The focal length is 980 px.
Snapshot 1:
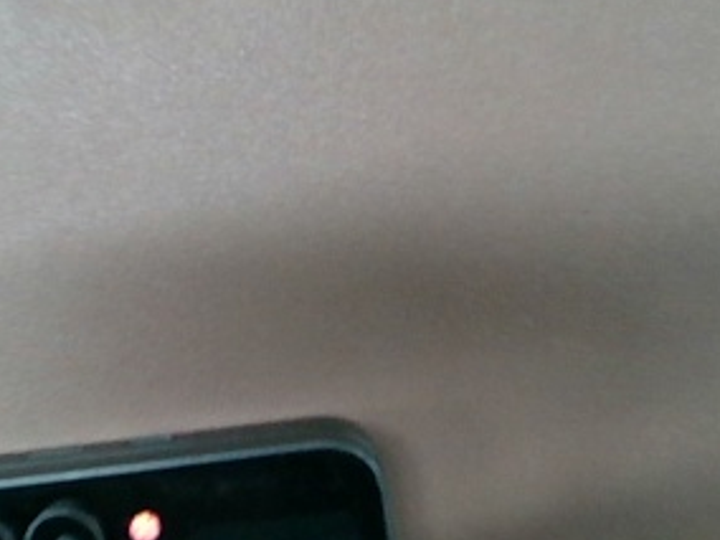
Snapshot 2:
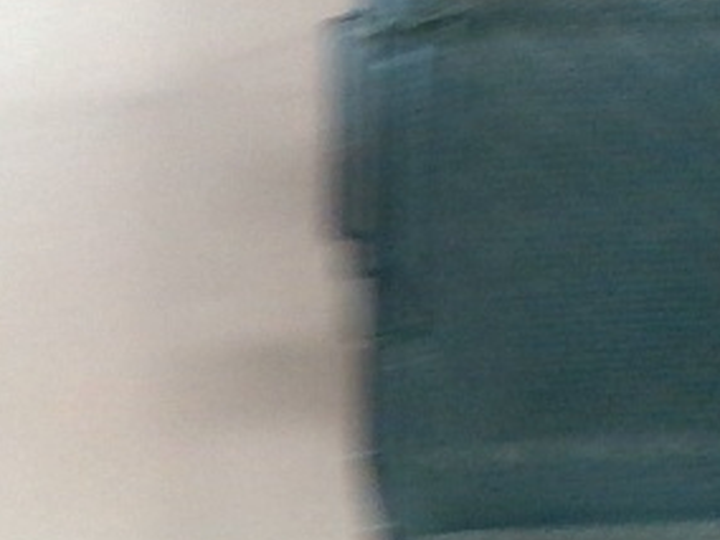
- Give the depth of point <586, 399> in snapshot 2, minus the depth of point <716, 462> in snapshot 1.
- 26.7cm
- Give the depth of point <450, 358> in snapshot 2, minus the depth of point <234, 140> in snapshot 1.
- 25.7cm
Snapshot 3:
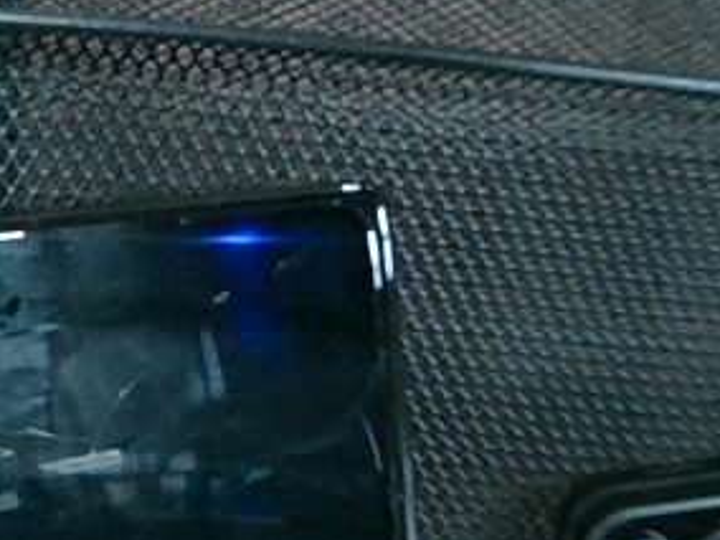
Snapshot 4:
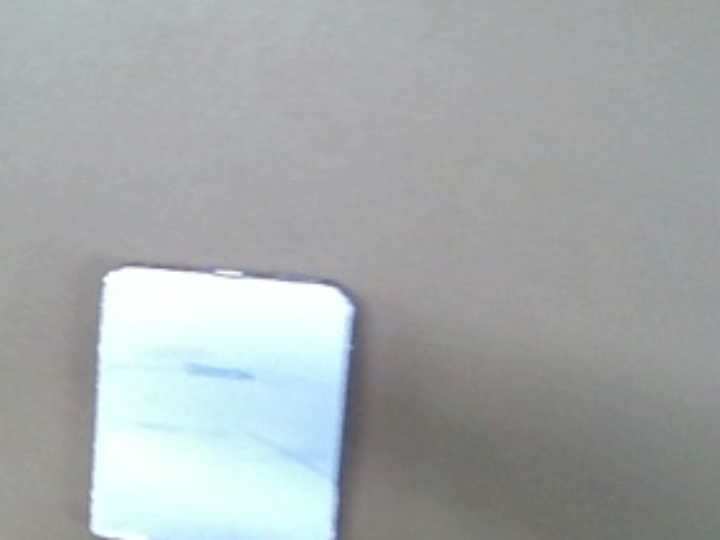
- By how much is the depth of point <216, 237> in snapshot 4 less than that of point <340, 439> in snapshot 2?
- 13.5cm
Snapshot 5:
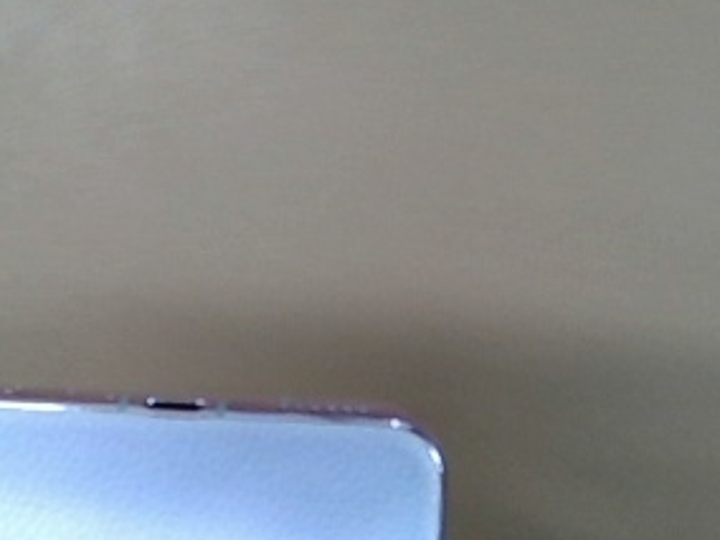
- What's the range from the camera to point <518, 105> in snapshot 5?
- 24.3cm
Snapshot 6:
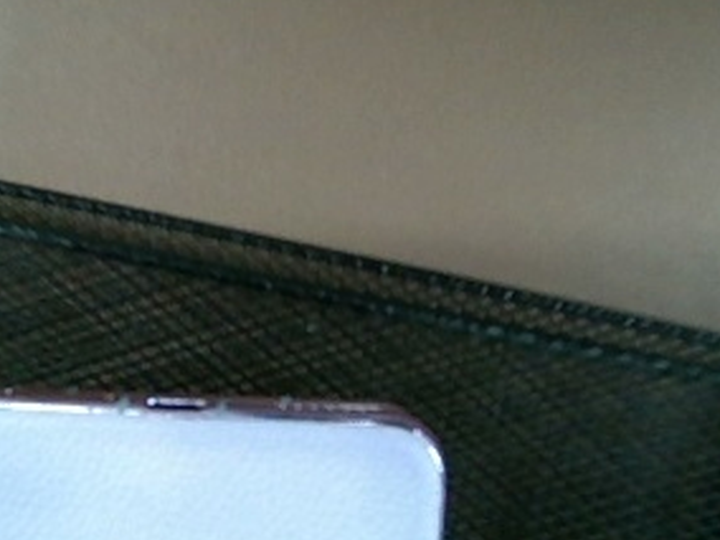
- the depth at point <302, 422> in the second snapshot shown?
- 42.9cm
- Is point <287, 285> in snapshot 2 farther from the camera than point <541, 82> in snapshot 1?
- yes
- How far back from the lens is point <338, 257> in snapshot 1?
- 15.5cm
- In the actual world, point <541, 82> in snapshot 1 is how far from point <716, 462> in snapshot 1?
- 6.6cm
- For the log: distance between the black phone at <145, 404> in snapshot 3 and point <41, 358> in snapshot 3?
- 1.6cm
